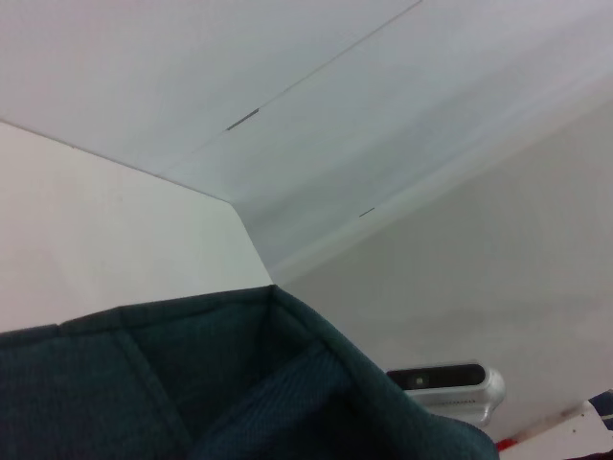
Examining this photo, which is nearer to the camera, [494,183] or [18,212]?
[18,212]

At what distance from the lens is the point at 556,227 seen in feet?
4.772

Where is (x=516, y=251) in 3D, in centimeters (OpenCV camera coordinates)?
(54.3, 4.7, 147.5)

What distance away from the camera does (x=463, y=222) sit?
1498 mm

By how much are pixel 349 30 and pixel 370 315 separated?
1082 mm

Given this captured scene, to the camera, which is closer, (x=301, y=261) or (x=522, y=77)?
(x=522, y=77)

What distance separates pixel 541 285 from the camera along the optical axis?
1.467 metres

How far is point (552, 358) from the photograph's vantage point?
1468 mm

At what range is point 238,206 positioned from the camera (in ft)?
2.884

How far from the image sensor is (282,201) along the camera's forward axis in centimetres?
94.5

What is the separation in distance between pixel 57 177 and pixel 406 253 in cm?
114.4

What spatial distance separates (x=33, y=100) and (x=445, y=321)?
125.3cm

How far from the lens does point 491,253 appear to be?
1.486 metres

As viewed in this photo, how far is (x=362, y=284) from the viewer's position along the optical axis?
5.091 ft

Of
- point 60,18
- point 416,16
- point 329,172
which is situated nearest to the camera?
point 60,18

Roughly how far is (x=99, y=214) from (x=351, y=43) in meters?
0.292

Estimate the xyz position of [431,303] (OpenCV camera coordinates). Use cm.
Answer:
(34.0, 18.3, 151.8)

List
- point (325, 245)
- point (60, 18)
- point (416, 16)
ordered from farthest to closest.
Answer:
point (325, 245) > point (416, 16) > point (60, 18)

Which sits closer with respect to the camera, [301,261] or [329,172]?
[329,172]

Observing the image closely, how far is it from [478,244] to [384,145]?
0.684m

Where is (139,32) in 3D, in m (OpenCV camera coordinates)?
(-0.118, -0.148, 0.432)

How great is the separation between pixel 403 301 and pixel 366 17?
1.072 m

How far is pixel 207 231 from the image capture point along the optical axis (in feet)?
2.373
